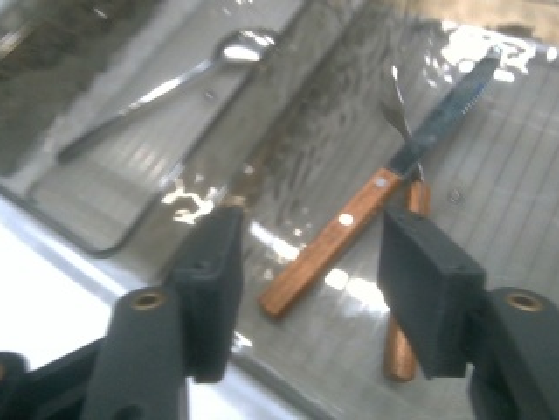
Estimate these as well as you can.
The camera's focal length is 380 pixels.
How far is the point at <126, 182> from me, looking through this camera?
A) 9.9 inches B) 18.0 inches
A

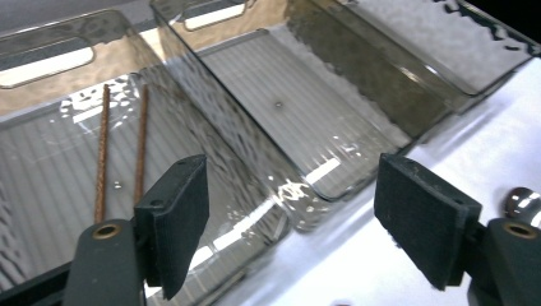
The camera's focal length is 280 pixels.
How far is the point at <282, 154> from me, looking through this camera?
A) 7.3 inches B) 11.1 inches
A

